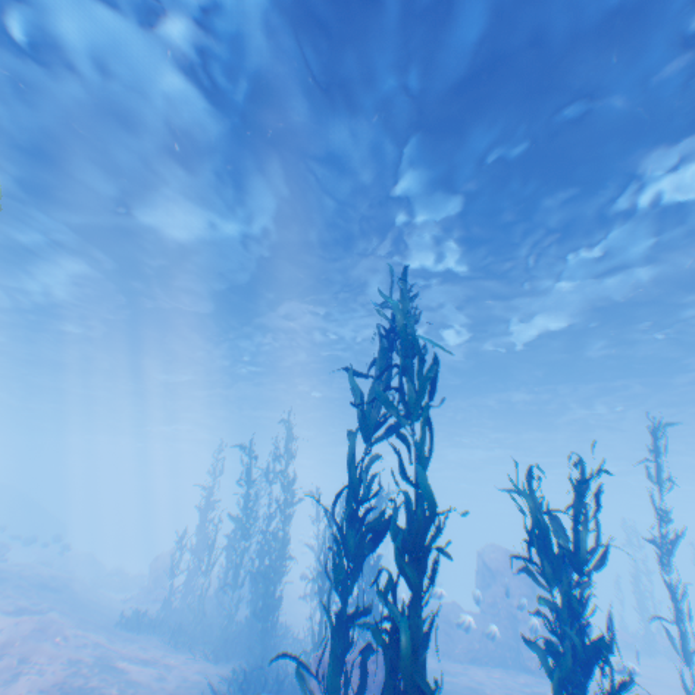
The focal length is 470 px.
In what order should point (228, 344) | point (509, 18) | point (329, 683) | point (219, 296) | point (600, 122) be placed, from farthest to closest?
point (228, 344) > point (219, 296) > point (600, 122) > point (509, 18) > point (329, 683)

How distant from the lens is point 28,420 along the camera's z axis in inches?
2021

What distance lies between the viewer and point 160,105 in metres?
11.0

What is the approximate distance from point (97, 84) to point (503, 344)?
18366 mm

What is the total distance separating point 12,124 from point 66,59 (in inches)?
130

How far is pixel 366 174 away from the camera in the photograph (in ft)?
41.2

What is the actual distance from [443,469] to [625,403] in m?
28.4

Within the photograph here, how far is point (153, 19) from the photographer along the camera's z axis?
9044mm

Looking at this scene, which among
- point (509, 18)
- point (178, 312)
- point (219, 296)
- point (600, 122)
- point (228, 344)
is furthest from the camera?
point (228, 344)

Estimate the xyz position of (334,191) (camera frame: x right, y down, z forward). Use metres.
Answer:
(-0.39, -4.58, 13.33)

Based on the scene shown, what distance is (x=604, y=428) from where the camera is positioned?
32.9 m

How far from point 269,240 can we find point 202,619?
14.7m

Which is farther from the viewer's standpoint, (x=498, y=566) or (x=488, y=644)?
(x=498, y=566)

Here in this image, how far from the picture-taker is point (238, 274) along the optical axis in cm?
1825

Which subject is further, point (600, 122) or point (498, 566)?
point (498, 566)

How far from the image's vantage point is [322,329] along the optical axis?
2236cm

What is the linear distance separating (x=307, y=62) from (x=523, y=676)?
22.1m

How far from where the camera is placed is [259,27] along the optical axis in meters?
8.98

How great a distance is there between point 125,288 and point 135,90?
37.0 feet

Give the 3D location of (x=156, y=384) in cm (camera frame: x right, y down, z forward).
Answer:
(-1351, 244, 3361)

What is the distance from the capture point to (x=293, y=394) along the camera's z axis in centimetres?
3265

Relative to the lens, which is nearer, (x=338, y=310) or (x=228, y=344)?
(x=338, y=310)

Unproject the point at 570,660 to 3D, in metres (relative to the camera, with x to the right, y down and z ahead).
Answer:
(2.93, 4.06, 6.57)
